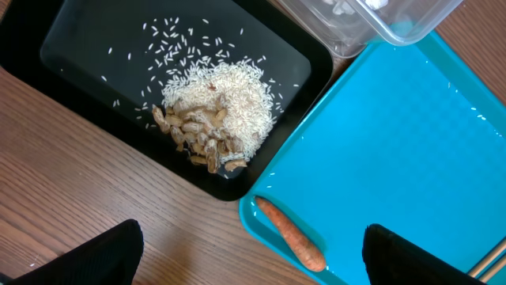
Sweeping your eyes across from the right edge, would the black tray at [60, 62] be seen before or after the midpoint? after
Would the black tray at [60, 62] be cut away before the middle if you cropped the photo bit by bit from its left side? yes
